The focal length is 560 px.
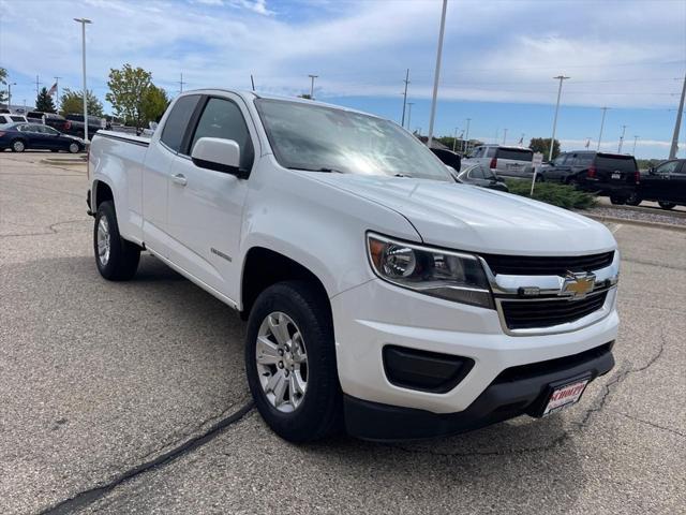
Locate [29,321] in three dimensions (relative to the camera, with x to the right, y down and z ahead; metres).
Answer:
(-2.42, 0.49, 4.35)

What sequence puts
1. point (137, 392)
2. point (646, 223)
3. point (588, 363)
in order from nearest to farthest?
point (588, 363), point (137, 392), point (646, 223)

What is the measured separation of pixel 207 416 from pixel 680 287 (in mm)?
6799

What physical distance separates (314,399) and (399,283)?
73 centimetres

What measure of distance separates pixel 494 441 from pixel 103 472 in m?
2.02

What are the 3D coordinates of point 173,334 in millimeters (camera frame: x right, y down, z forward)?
(-1298, 585, 4309)

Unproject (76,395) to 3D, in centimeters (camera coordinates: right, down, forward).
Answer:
(-153, 79, 325)

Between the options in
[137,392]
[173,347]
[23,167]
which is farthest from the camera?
[23,167]

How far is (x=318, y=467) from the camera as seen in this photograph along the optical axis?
2.73m

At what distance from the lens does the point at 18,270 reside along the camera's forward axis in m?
5.74

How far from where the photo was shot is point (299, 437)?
2795 millimetres

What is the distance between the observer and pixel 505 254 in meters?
2.38

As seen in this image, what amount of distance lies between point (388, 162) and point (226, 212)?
3.77 ft

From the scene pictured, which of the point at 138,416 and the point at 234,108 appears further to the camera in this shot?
the point at 234,108

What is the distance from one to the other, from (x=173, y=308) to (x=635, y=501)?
371 centimetres

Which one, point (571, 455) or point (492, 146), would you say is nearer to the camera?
point (571, 455)

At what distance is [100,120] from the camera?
132 feet

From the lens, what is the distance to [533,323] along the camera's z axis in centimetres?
249

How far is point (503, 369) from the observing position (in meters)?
2.34

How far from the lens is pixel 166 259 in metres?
4.37

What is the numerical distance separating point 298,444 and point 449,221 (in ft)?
4.52

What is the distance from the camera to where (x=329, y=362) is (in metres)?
2.58

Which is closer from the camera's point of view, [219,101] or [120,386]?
[120,386]
